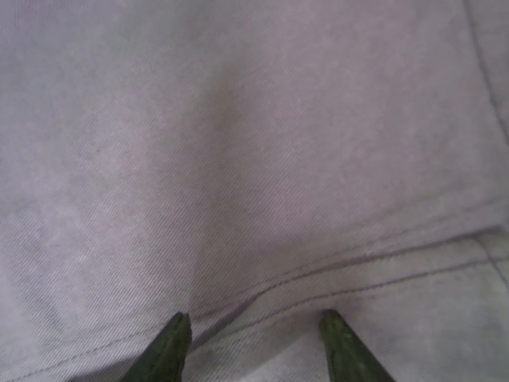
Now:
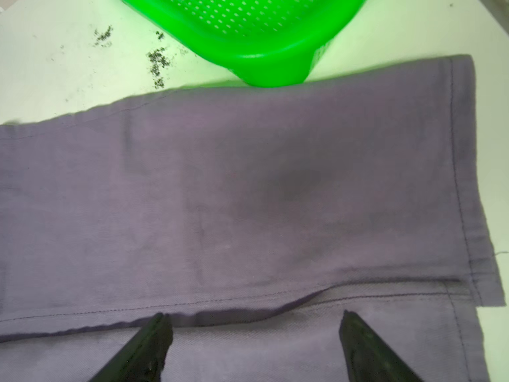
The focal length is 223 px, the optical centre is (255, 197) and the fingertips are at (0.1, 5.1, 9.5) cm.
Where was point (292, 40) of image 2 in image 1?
out of view
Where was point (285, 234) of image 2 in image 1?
[169, 210]
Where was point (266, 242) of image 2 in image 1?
[140, 233]
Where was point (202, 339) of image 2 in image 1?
out of view
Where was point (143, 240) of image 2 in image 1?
out of view
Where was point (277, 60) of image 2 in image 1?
out of view
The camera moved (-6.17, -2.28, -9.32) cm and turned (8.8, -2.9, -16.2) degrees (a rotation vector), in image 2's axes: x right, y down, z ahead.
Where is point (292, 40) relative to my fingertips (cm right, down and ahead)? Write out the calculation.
Same point in image 1: out of view, so can't triangulate
Depth ≈ 11.5 cm
Right of the camera ≈ 1.9 cm
Down from the camera ≈ -7.5 cm
From the fingertips = (right, down, depth) - fingertips = (1.9, -7.5, 11.5) - (0.1, 5.1, 9.5) = (1.8, -12.6, 2.0) cm
Between the fingers? no
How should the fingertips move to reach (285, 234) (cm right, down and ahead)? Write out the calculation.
Same point in image 1: (169, 210)
Lens distortion: small
Without the rotation = (169, 210) rotated by (-8.8, 2.9, 16.2) degrees = (176, 221)
Parallax in x = 176 - 285 = -109 px
Pixels from centre = 176 - 255 = -79 px
Depth = (focal length × move right - pixels from centre × move ahead) / parallax = (223 × (-6.17) - (-79) × (-9.32)) / (-109) = (-1375.91 - 736.28) / (-109) = -2112.19 / (-109) = 19.4 cm
Right of the camera ≈ 2.7 cm
Down from the camera ≈ 3.0 cm
From the fingertips = (right, down, depth) - fingertips = (2.7, 3.0, 19.4) - (0.1, 5.1, 9.5) = (2.6, -2.1, 9.9) cm
Between the fingers? no
